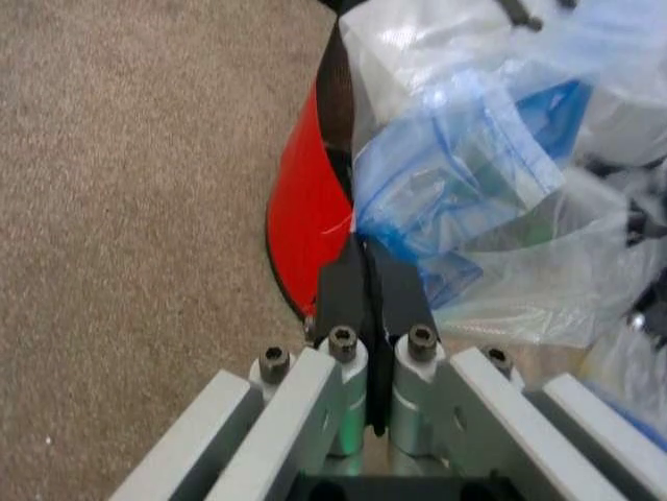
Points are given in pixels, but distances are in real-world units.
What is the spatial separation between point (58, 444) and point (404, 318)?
11.03 inches

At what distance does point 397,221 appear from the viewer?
13.6cm

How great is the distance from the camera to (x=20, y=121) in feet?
0.948

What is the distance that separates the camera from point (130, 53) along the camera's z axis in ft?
1.157

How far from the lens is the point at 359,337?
0.095m

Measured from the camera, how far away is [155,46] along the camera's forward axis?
14.53 inches

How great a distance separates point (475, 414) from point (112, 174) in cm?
34.7

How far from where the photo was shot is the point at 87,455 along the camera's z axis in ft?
0.824

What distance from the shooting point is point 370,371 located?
0.097m

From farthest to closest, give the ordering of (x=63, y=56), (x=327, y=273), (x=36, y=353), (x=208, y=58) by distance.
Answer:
(x=208, y=58) → (x=63, y=56) → (x=36, y=353) → (x=327, y=273)

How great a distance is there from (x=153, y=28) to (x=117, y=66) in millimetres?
58

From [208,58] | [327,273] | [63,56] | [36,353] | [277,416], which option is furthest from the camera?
[208,58]

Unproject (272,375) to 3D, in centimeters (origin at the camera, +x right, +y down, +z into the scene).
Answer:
(-1.5, 2.3, 8.6)

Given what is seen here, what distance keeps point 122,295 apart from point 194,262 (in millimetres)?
64

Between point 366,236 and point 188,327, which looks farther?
point 188,327

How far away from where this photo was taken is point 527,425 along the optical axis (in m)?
0.061

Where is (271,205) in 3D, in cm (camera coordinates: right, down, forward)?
(-6.2, -3.7, 35.3)

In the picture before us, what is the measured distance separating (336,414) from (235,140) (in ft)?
1.144

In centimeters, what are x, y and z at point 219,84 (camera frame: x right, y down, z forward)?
(-13.2, -14.8, 39.7)

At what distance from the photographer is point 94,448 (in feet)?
0.834

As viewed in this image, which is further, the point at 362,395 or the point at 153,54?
the point at 153,54

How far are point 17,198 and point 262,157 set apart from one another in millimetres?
220

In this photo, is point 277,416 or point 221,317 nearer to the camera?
point 277,416
